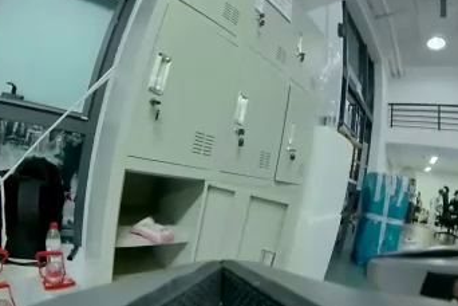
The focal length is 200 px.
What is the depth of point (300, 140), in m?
0.915
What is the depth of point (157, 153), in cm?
49.9
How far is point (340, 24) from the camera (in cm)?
218.8
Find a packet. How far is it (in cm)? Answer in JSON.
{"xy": [151, 228], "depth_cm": 58.4}
